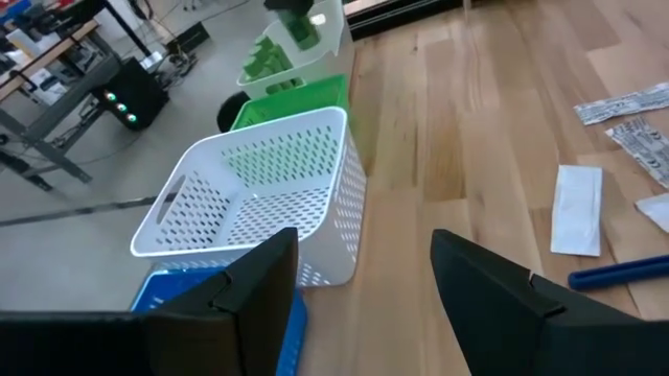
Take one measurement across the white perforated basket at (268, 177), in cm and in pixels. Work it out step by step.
Real size ≈ 20.3 cm
Edges: (170, 177), (363, 202)
Size in pixels = √((363 − 170)² + (202 − 177)²) = 195 px
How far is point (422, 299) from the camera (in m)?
0.254
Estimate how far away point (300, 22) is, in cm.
38.1
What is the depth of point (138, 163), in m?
2.723
